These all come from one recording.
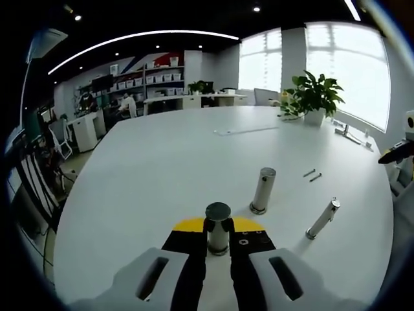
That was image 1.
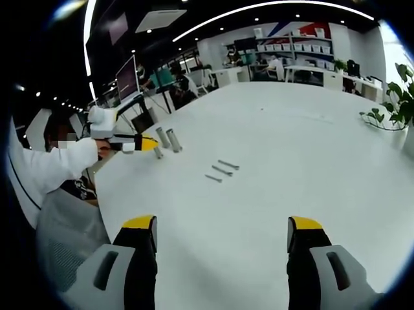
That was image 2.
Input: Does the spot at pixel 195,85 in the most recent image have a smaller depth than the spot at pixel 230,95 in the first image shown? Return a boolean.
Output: true
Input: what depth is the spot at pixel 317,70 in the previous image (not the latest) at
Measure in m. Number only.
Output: 1.58
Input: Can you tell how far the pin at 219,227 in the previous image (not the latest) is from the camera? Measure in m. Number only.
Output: 0.10
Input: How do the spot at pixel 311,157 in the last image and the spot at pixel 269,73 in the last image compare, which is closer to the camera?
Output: spot at pixel 311,157 in the last image
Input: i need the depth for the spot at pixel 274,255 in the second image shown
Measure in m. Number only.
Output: 0.13
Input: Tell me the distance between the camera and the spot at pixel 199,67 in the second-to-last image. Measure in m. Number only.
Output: 4.33
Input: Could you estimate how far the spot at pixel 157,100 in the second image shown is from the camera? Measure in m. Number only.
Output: 1.90
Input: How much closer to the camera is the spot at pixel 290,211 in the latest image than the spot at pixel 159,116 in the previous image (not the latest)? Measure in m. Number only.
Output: 0.59
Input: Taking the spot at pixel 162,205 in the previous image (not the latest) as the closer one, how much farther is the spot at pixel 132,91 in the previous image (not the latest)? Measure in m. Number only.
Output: 3.51
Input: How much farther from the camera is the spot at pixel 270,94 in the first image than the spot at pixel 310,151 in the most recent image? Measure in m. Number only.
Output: 1.33
